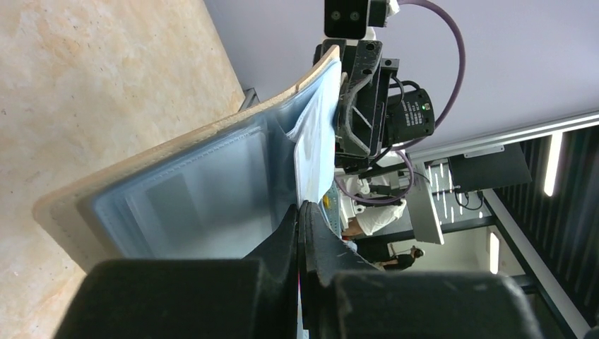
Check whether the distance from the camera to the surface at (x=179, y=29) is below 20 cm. no
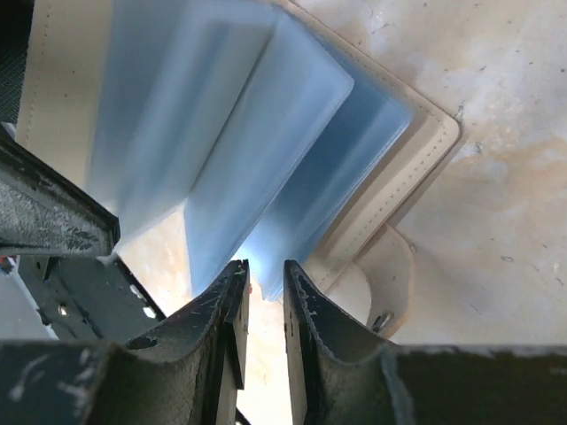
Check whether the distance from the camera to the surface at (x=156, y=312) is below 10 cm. no
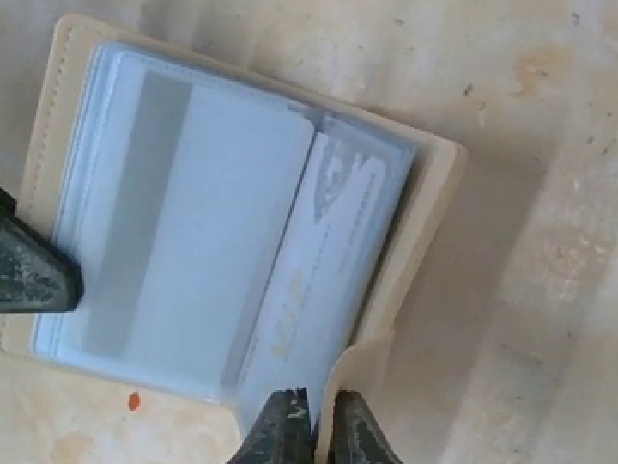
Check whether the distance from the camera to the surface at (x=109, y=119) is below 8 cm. no
